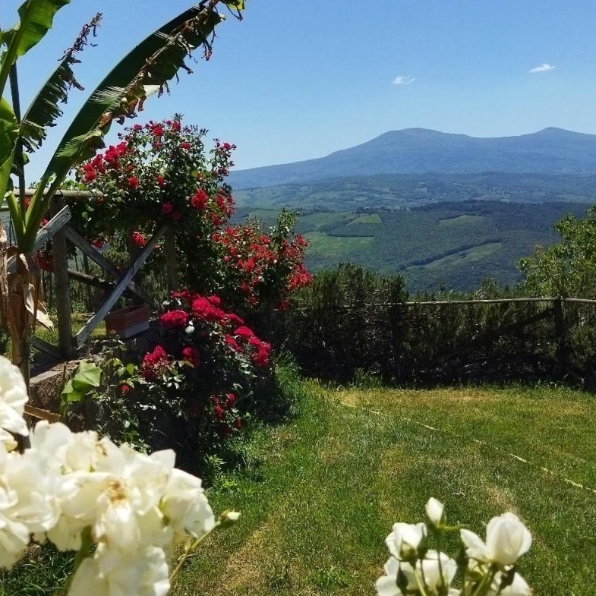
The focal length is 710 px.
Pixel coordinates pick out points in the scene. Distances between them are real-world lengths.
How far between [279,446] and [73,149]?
3.35 m

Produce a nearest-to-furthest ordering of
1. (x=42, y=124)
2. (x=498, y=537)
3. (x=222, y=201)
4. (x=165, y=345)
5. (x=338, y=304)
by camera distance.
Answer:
(x=498, y=537) < (x=42, y=124) < (x=165, y=345) < (x=222, y=201) < (x=338, y=304)

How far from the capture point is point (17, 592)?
3.49m

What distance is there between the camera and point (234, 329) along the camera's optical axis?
6768 mm

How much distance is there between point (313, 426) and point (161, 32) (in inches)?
159

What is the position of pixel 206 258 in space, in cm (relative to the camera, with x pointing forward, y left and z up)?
(735, 95, 41)

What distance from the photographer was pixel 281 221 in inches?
355

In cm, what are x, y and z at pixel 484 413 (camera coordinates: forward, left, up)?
(847, -218, -134)

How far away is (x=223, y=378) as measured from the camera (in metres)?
6.13

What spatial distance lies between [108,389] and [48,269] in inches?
84.0

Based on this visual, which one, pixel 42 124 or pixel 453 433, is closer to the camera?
pixel 42 124

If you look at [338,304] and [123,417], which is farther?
[338,304]

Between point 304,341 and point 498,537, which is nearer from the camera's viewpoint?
point 498,537

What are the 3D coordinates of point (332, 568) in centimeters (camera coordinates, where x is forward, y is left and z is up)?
(428, -20, -159)

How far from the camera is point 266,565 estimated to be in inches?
170

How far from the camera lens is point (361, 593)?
4.04 meters

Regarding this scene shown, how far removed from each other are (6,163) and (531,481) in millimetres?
4726

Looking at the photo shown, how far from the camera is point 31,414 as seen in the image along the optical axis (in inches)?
124

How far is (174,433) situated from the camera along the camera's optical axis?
583 cm

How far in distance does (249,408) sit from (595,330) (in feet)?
17.1

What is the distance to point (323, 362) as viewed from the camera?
33.3 ft

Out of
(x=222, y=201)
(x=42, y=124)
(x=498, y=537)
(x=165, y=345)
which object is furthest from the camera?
(x=222, y=201)

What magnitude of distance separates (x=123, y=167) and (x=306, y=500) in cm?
341
